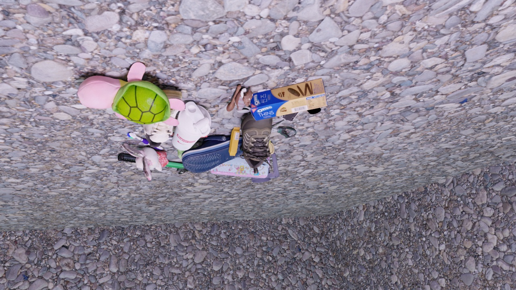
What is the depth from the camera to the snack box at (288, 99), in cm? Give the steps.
Edges: (250, 109), (325, 92)
True span parallel to the image plane ≈ 20.9 cm
Apparent span = √((325 − 250)² + (109 − 92)²) = 77 px
Focal length ≈ 370 px
Depth = focal length × true span ÷ apparent span = 370 × 20.9 ÷ 77 = 100.4 cm
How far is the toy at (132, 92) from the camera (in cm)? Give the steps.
Edges: (87, 78), (183, 109)
True span parallel to the image plane ≈ 23.9 cm
Apparent span = √((183 − 87)² + (109 − 78)²) = 101 px
Depth = focal length × true span ÷ apparent span = 370 × 23.9 ÷ 101 = 87.6 cm
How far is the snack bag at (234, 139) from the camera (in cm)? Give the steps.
Edges: (236, 127), (231, 156)
True span parallel to the image plane ≈ 10.0 cm
Apparent span = √((236 − 231)² + (156 − 127)²) = 29 px
Depth = focal length × true span ÷ apparent span = 370 × 10.0 ÷ 29 = 127.6 cm
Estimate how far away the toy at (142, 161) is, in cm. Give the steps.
Edges: (122, 144), (151, 178)
True span parallel to the image plane ≈ 16.0 cm
Apparent span = √((151 − 122)² + (178 − 144)²) = 45 px
Depth = focal length × true span ÷ apparent span = 370 × 16.0 ÷ 45 = 131.6 cm
